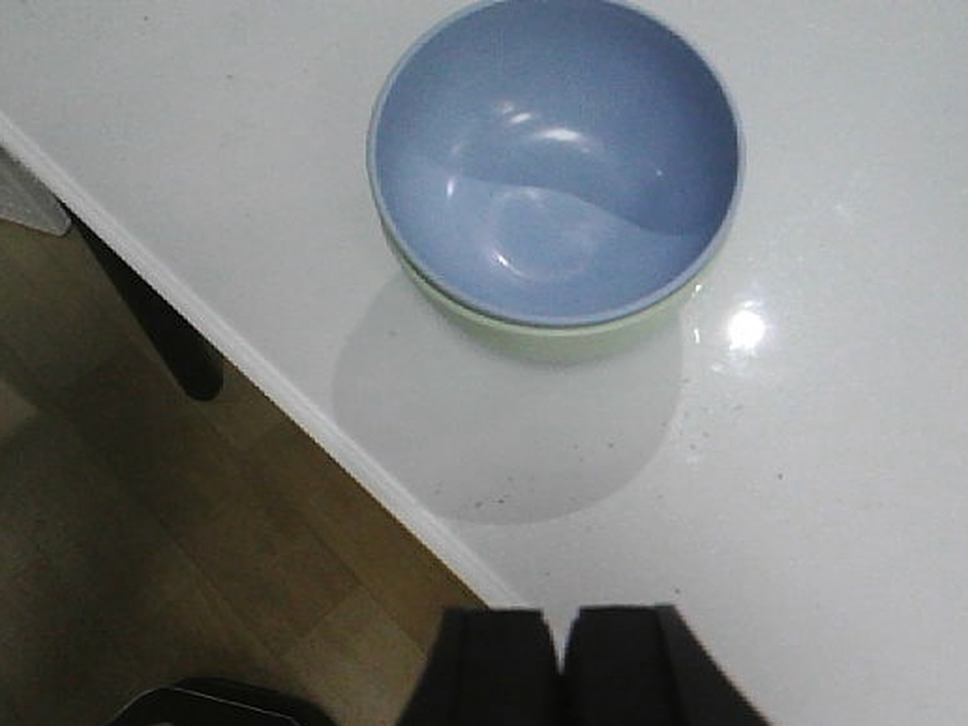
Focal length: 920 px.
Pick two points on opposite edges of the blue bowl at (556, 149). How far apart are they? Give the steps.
True size ≈ 13.3 cm
Edge pixels: (368, 164), (740, 164)
Size in pixels = 740 − 368 = 372 px
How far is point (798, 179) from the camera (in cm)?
41.6
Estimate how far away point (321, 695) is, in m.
1.102
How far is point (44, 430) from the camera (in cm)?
125.3
